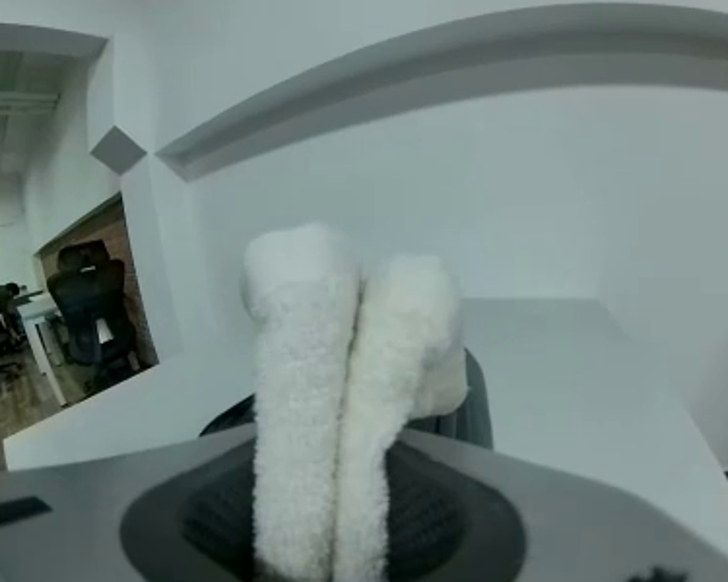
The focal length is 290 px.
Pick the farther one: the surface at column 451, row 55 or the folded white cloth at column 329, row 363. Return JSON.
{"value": "surface at column 451, row 55"}

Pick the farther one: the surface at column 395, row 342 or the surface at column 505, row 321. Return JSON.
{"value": "surface at column 505, row 321"}

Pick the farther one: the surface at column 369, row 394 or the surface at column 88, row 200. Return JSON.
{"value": "surface at column 88, row 200"}

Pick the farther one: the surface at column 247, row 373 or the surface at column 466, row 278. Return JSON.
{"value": "surface at column 466, row 278"}

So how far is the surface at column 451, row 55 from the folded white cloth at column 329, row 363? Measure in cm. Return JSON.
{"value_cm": 97.9}

